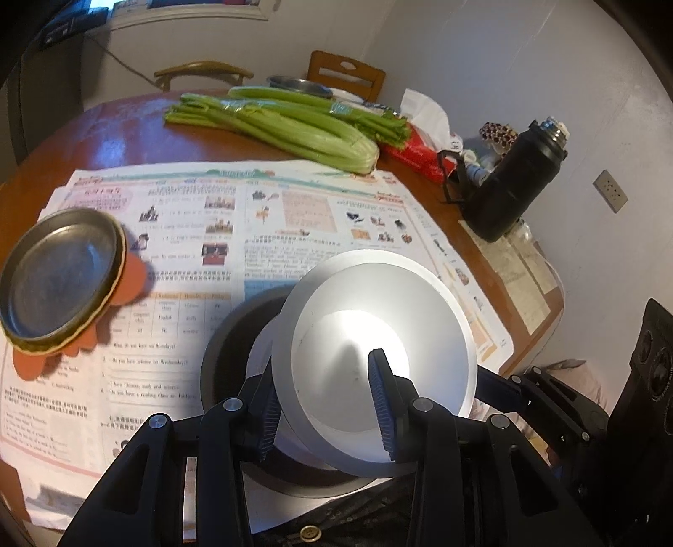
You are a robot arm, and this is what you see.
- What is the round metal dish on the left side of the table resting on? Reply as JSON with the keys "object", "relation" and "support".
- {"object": "round metal dish", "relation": "on", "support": "orange mat"}
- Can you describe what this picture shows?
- A black two-jawed gripper is at a white bowl above a wooden table covered with printed newspaper, with a metal dish, green celery-like stalks and a bottle also on the table.
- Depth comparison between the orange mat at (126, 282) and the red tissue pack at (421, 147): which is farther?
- The red tissue pack
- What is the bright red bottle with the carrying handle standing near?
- The bottle with the carrying handle is black, not red, and it stands near the wall on the right side of the table.
